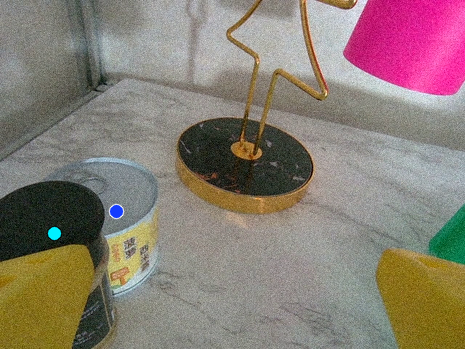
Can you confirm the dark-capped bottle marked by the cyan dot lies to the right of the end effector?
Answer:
nope
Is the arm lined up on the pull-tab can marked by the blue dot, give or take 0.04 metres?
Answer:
nope
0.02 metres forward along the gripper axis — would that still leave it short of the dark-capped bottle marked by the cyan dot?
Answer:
nope
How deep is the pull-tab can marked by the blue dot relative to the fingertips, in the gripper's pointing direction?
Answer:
0.066 metres
